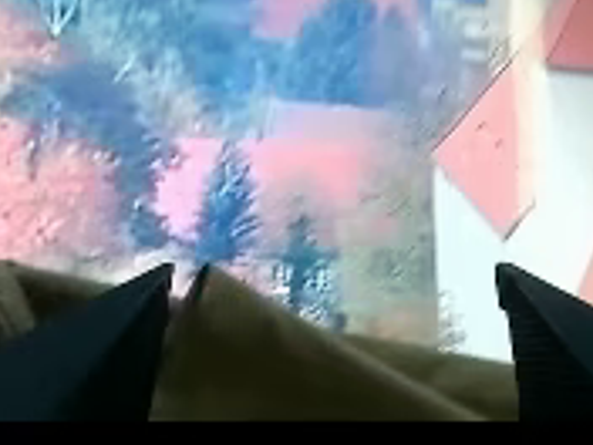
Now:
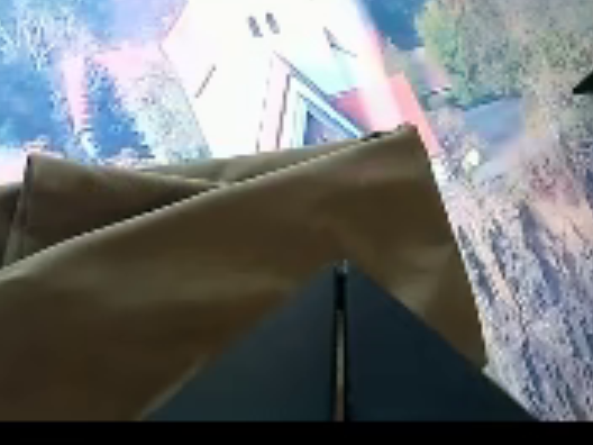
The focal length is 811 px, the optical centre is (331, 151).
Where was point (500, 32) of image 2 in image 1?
out of view
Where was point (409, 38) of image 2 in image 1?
out of view
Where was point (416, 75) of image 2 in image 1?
out of view
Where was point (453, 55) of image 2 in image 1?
out of view
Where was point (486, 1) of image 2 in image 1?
out of view
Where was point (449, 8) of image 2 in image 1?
out of view
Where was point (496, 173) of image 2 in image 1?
out of view
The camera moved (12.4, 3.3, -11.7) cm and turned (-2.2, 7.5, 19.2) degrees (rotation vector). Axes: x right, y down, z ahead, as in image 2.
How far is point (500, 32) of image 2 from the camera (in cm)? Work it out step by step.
Match in image 1: out of view, so can't triangulate
Estimated depth ≈ 64.4 cm
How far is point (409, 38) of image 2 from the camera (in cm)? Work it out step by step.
Match in image 1: out of view, so can't triangulate
Estimated depth ≈ 59.0 cm
